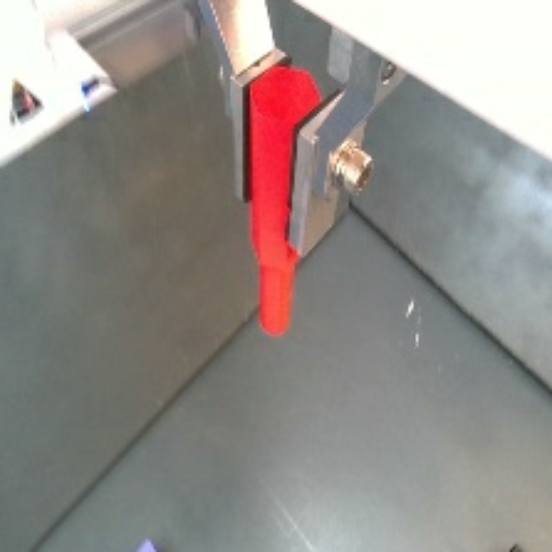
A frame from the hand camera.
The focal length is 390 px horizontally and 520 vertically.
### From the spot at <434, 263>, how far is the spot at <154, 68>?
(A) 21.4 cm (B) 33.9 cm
B

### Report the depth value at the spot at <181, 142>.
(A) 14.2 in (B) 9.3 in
A

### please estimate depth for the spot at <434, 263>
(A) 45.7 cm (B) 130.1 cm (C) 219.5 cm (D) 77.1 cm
A

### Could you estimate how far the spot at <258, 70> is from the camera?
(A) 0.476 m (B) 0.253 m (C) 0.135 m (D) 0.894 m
C

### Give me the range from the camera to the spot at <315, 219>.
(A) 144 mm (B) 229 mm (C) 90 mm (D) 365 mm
A

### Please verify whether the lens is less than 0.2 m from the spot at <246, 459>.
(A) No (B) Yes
A

